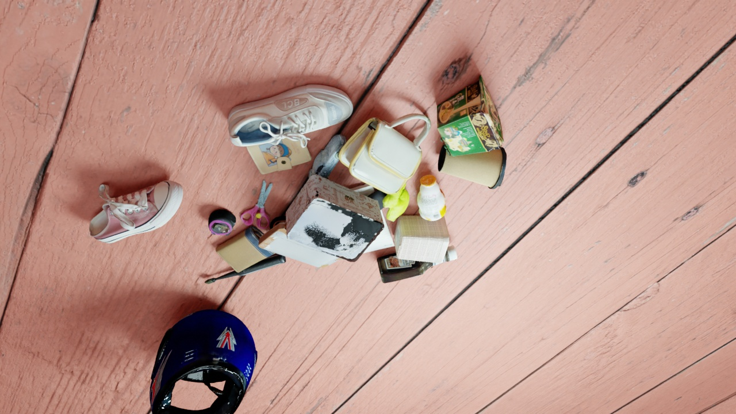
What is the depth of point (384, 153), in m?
1.027
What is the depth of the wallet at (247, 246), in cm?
124.7
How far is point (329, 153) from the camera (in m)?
1.068
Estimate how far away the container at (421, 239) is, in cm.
125.1
